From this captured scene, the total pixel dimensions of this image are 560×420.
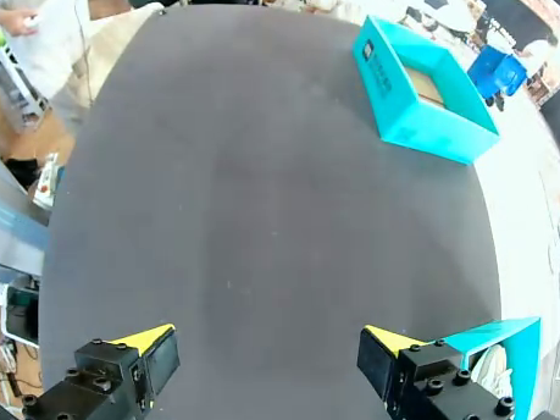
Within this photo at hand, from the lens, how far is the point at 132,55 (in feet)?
1.68

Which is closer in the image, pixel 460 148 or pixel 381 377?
pixel 381 377

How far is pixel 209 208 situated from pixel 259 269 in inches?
4.83

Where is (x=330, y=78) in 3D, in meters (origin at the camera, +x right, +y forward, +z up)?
(0.123, 0.563, 0.322)

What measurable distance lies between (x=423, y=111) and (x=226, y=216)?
1.330 feet

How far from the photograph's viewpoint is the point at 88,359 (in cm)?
5.5

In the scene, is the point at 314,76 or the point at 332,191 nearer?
the point at 332,191

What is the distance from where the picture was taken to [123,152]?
40.4cm

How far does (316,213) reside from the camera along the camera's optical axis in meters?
0.42

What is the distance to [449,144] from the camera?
488mm

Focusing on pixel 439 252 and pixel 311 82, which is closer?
pixel 439 252

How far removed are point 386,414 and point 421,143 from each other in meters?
0.55

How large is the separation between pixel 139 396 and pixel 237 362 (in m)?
0.29

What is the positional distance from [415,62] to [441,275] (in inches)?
25.96

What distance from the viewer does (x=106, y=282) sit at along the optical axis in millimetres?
319

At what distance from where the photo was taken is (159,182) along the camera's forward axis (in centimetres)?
39.4

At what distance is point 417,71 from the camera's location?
67.4cm

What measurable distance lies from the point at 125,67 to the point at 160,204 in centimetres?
42.4

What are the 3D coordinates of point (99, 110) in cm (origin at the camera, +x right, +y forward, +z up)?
(-38.9, 43.3, 23.2)

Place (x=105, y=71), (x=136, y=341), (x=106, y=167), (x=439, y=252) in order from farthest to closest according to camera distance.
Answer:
1. (x=105, y=71)
2. (x=439, y=252)
3. (x=106, y=167)
4. (x=136, y=341)

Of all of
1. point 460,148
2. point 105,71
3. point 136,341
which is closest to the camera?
point 136,341

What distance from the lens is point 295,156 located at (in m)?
0.45

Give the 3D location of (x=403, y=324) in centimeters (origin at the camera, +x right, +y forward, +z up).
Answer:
(21.4, 37.2, -18.9)
